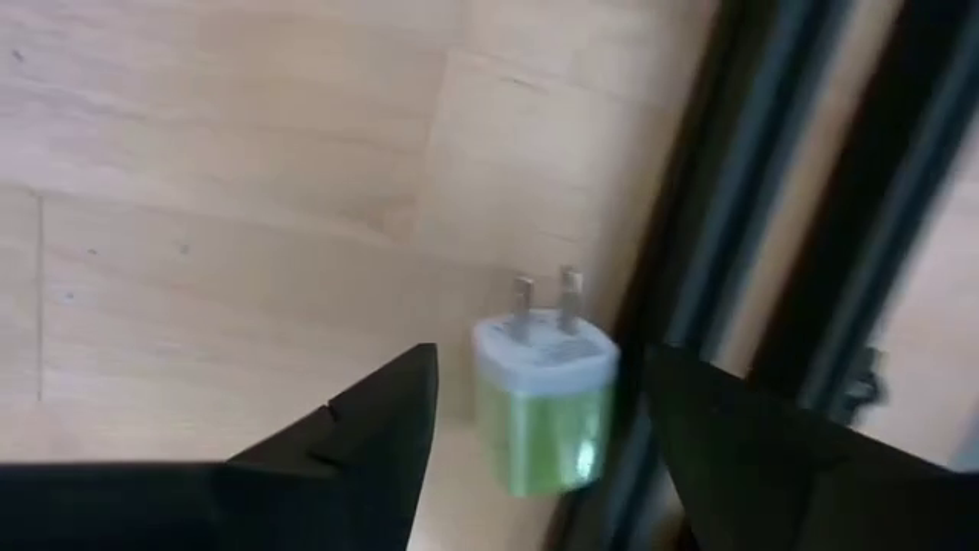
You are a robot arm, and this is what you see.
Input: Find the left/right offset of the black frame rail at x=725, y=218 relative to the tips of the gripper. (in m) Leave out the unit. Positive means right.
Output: +0.044
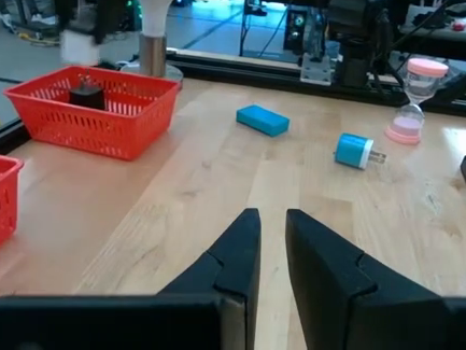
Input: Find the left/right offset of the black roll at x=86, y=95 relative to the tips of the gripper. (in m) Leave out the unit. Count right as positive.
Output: -0.184
